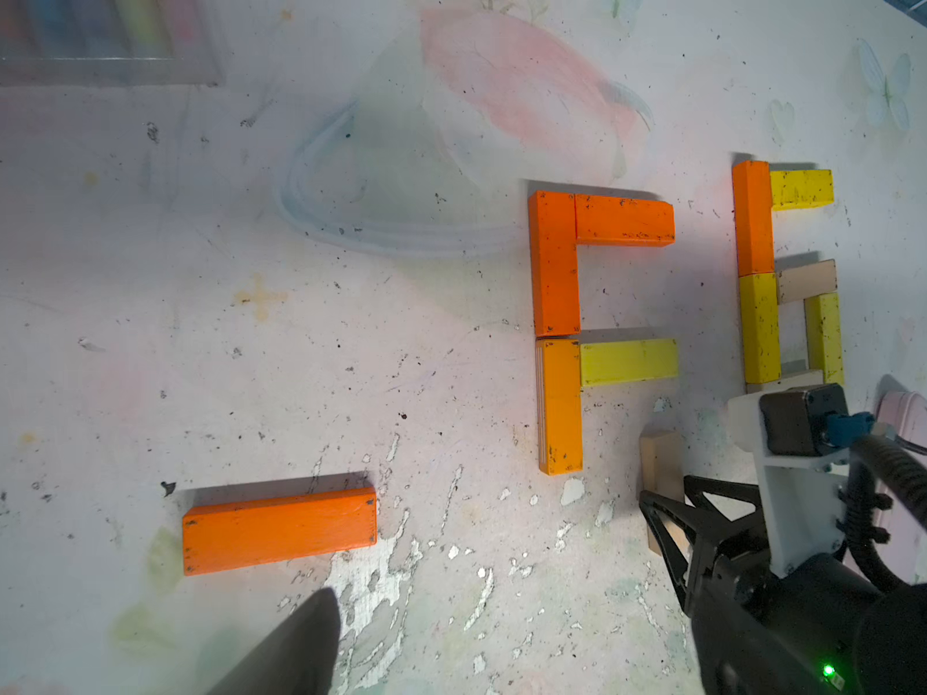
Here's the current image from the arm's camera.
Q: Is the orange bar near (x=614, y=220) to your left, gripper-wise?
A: No
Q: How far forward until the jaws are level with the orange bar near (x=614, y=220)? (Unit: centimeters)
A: 23.0
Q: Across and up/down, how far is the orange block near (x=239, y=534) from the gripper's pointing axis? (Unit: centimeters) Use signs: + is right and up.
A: (-14.0, -6.9)
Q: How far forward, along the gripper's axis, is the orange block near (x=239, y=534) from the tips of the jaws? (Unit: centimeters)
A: 8.0
